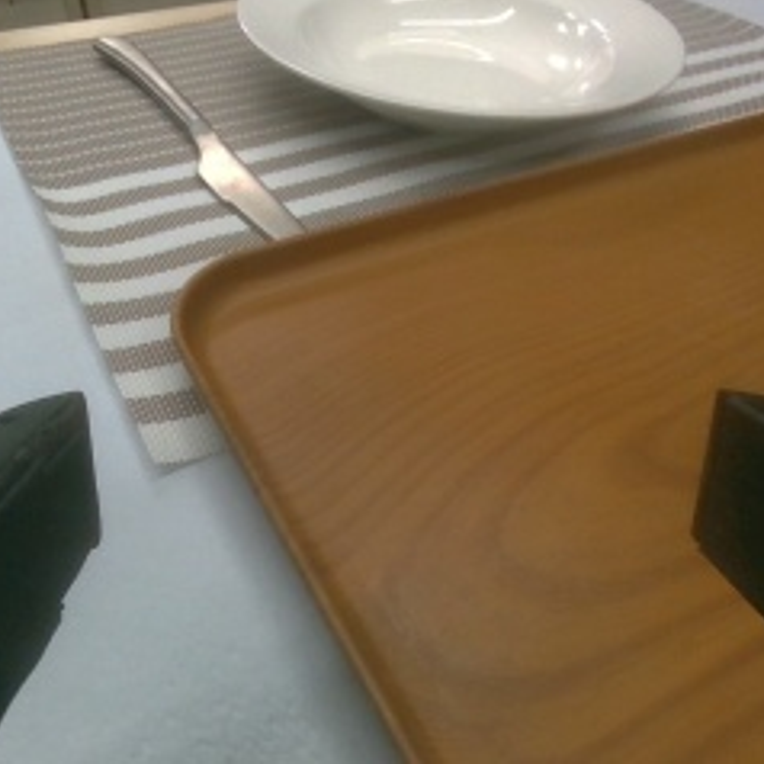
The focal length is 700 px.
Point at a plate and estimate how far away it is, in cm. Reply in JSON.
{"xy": [460, 62], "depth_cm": 36.5}
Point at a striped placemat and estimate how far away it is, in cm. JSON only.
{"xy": [345, 162], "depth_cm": 30.0}
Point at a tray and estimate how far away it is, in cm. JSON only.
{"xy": [460, 357], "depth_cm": 21.5}
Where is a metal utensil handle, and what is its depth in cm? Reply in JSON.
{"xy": [120, 52], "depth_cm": 35.9}
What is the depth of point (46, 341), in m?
0.22
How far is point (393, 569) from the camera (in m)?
0.17
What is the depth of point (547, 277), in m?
0.24
